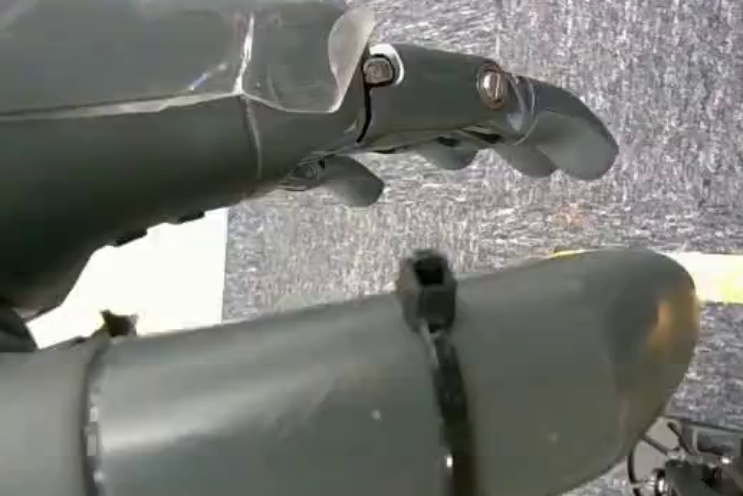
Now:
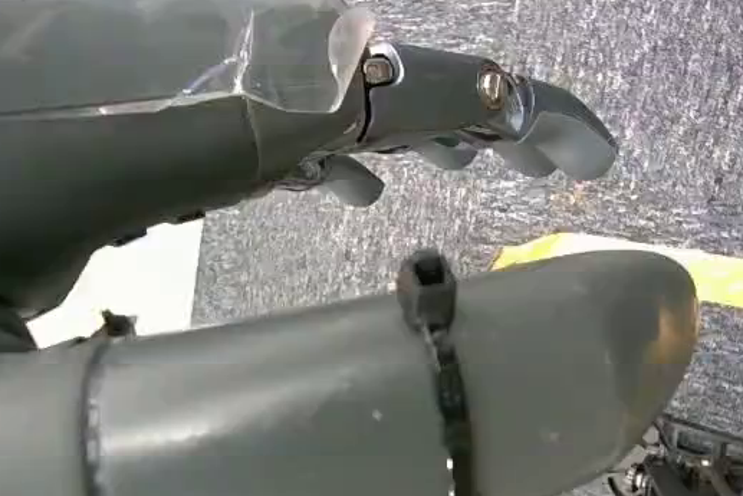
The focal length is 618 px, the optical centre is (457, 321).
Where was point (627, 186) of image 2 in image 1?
[619, 199]
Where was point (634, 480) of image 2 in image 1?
[657, 486]
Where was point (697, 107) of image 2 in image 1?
[678, 115]
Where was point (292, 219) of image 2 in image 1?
[306, 269]
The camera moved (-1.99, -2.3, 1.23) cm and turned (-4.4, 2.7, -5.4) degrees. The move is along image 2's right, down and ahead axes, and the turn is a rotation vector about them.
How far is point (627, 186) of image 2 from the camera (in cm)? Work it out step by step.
Match in image 1: (619, 199)
Lens distortion: small
With the camera's turn undone = (619, 199) rotated by (4.4, -2.7, 5.4) degrees = (604, 165)
Disparity in x = 604 - 627 = -23 px
Pixels from centre = 604 - 457 = 147 px
Depth = (focal length × move right - pixels from centre × move ahead) / disparity = (618 × (-1.99) - 147 × 1.23) / (-23) = (-1229.82 - 180.81) / (-23) = -1410.63 / (-23) = 61.3 cm
